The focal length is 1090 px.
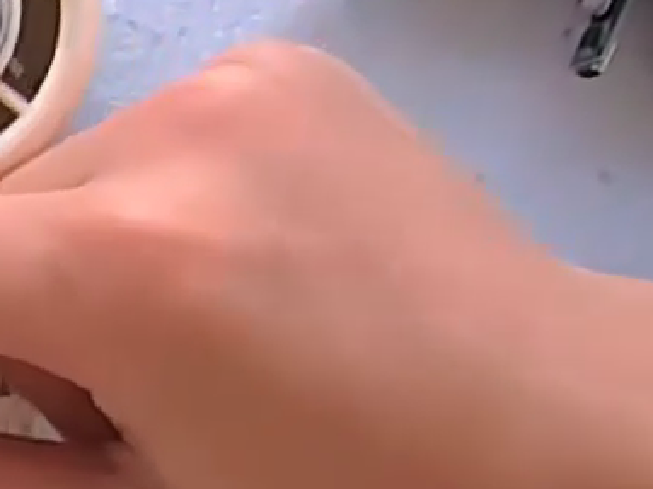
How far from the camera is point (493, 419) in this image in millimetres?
140

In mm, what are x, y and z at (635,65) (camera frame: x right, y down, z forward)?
(61, -36, 226)

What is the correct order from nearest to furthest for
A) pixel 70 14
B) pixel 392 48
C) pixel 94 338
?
1. pixel 94 338
2. pixel 70 14
3. pixel 392 48

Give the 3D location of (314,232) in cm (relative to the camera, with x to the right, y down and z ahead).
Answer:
(-0.2, -0.1, 13.4)

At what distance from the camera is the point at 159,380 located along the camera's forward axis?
0.129m

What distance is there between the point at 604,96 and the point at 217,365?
0.419 ft

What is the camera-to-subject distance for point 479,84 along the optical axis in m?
0.225

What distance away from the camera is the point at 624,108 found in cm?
22.7

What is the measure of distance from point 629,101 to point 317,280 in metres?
0.118

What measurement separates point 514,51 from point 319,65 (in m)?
0.077

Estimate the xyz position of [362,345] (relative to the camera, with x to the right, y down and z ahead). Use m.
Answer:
(0.004, 0.012, 0.133)

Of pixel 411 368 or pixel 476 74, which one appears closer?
pixel 411 368

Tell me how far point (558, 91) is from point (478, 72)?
1.7 cm

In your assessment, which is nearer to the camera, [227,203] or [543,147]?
[227,203]

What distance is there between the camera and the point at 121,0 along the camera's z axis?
206mm

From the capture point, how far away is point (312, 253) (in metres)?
0.133

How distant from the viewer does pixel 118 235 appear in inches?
4.78

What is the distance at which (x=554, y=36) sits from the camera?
227 millimetres

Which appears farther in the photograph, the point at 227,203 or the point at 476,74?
the point at 476,74

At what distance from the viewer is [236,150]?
0.436 ft

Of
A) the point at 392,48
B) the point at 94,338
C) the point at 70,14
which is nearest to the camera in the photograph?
the point at 94,338

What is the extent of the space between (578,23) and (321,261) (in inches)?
4.56

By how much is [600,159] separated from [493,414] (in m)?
0.102
